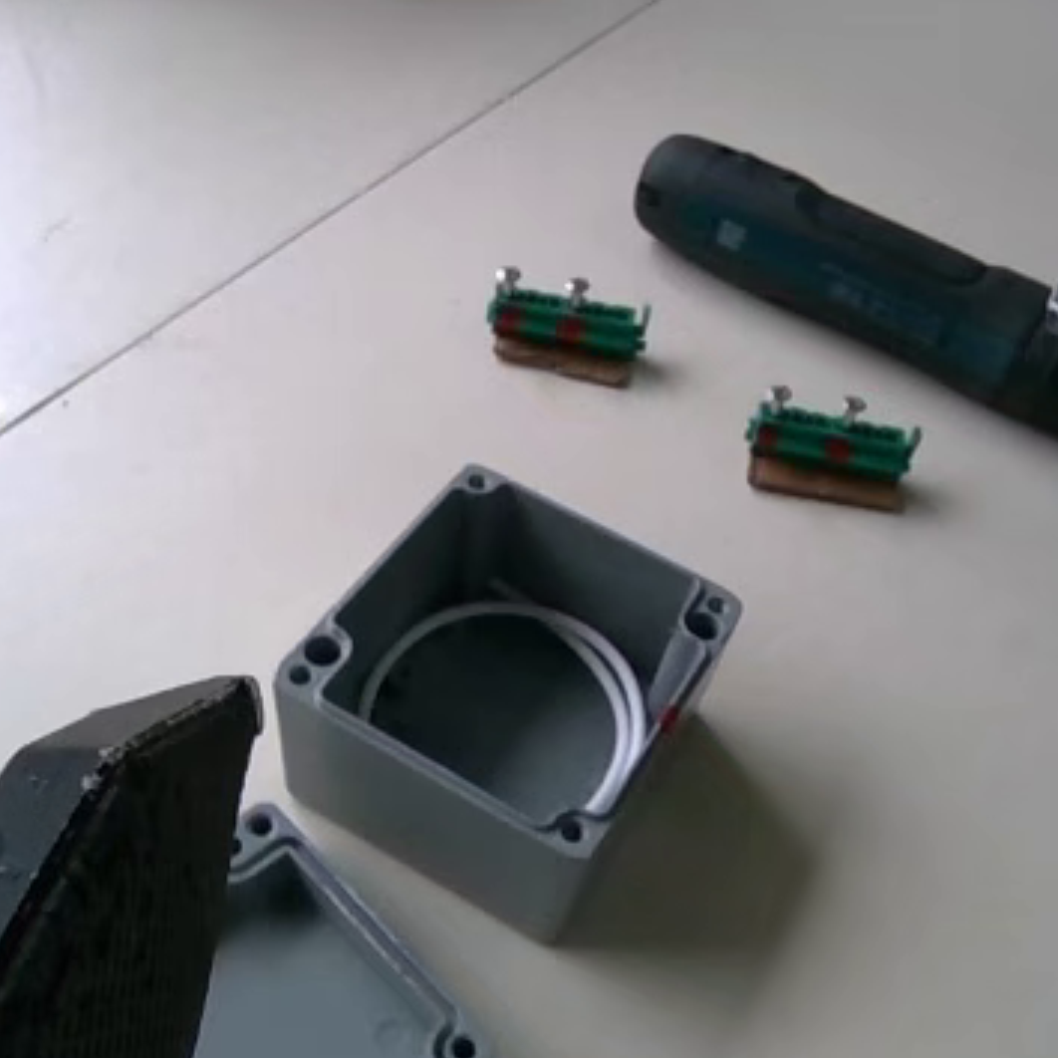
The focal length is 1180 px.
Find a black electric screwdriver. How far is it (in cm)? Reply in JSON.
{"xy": [862, 252], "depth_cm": 37.5}
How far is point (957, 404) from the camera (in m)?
0.388
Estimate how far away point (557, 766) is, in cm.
27.2
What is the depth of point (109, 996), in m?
0.070
